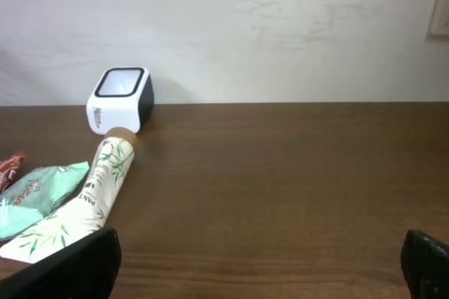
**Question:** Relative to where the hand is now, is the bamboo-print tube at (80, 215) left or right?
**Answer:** Confirmed: left.

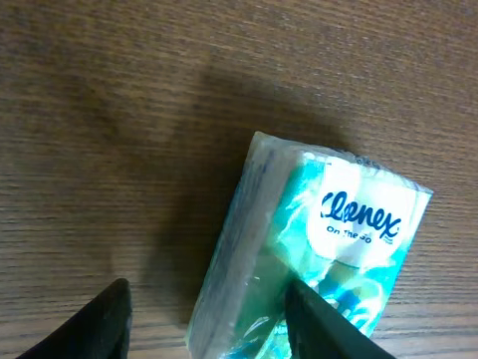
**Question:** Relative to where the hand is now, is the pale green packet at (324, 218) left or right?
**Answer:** Confirmed: right.

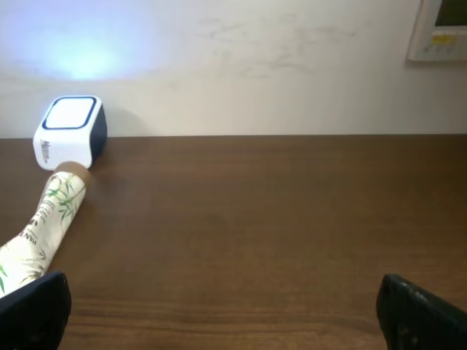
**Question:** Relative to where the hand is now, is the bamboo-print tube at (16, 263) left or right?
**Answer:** Confirmed: left.

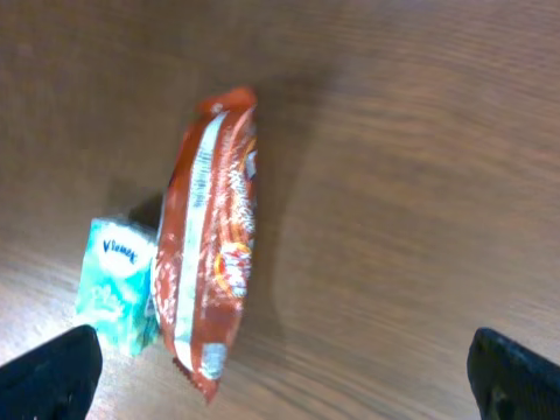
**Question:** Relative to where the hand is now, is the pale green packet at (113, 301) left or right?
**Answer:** Confirmed: left.

